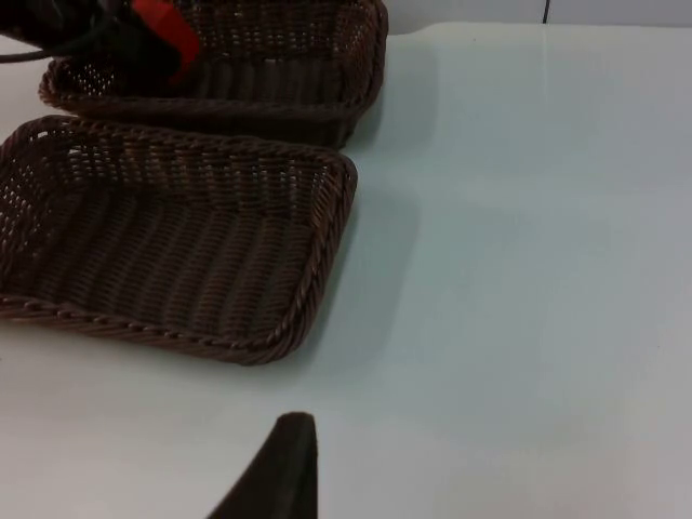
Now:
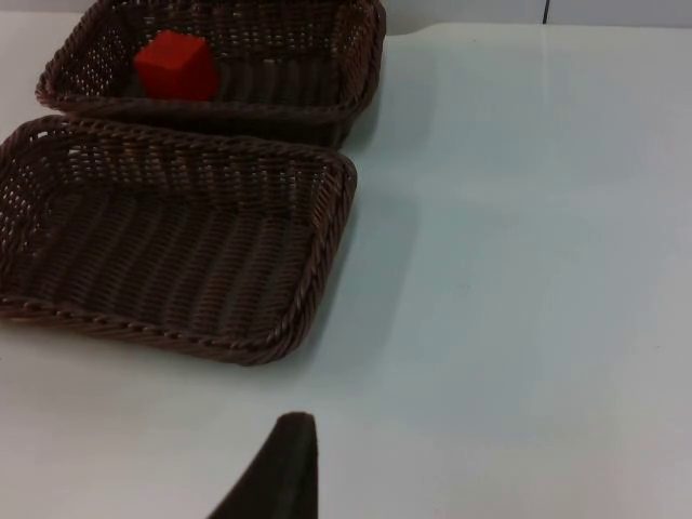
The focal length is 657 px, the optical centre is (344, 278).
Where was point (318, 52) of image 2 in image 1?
[319, 52]
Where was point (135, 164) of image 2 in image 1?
[135, 164]
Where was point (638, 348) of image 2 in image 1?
[639, 348]
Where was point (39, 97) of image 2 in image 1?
[42, 97]
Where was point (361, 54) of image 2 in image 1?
[362, 54]
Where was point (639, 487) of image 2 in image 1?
[640, 487]
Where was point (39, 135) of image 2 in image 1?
[39, 135]
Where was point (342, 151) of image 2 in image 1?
[343, 151]
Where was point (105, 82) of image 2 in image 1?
[107, 82]
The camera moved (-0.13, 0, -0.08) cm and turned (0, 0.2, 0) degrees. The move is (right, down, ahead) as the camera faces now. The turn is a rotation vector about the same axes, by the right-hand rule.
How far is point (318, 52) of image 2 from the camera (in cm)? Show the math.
Match in image 1: (319, 52)
Lens distortion: small
With the camera's turn undone = (319, 52) rotated by (0, -0.2, 0) degrees = (317, 52)
Disparity in x = 317 − 318 = -1 px, too small to triangulate
Depth ≈ 66.6 cm
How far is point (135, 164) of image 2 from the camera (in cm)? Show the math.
Match in image 1: (135, 164)
Lens distortion: small
With the camera's turn undone = (135, 164) rotated by (0, -0.2, 0) degrees = (132, 164)
Disparity in x = 132 − 135 = -3 px, too small to triangulate
Depth ≈ 54.4 cm
